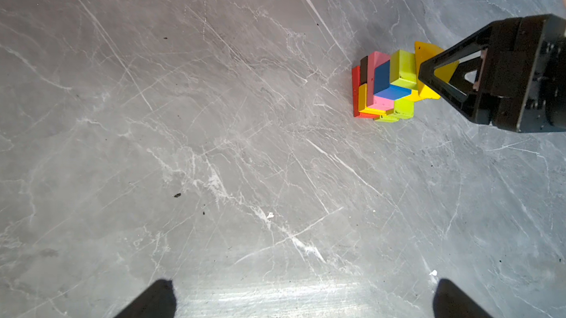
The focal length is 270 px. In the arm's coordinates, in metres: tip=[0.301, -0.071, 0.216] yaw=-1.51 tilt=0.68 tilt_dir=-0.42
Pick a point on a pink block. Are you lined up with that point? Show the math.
Pink block: pixel (376, 102)
Spot straight below the gripper: (231, 218)
Offset right in the picture ~ 0.152 m
Offset up in the picture ~ 0.118 m
Picture right, in the arm's axes = (cos(yaw), sin(yaw)) = (cos(-1.51), sin(-1.51)) = (0.061, -0.998)
Picture up, in the arm's axes = (-sin(yaw), cos(yaw)) = (0.998, 0.061)
Move = offset right * picture right + offset up * picture up = 0.152 * (0.061, -0.998) + 0.118 * (0.998, 0.061) = (0.127, -0.144) m
New position = tip + move = (0.301, -0.071) + (0.127, -0.144) = (0.428, -0.215) m
Distance to move = sqrt(0.127**2 + (-0.144)**2) = 0.192 m
Lined up (within 0.02 m)? 0.192 >= 0.02, so no
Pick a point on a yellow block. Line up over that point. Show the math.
Yellow block: pixel (403, 74)
Spot straight below the gripper: (231, 218)
Offset right in the picture ~ 0.150 m
Offset up in the picture ~ 0.133 m
Picture right, in the arm's axes = (cos(yaw), sin(yaw)) = (cos(-1.51), sin(-1.51)) = (0.061, -0.998)
Picture up, in the arm's axes = (-sin(yaw), cos(yaw)) = (0.998, 0.061)
Move = offset right * picture right + offset up * picture up = 0.150 * (0.061, -0.998) + 0.133 * (0.998, 0.061) = (0.142, -0.142) m
New position = tip + move = (0.301, -0.071) + (0.142, -0.142) = (0.443, -0.213) m
Distance to move = sqrt(0.142**2 + (-0.142)**2) = 0.201 m
Lined up already (within 0.02 m)? 0.201 >= 0.02, so no
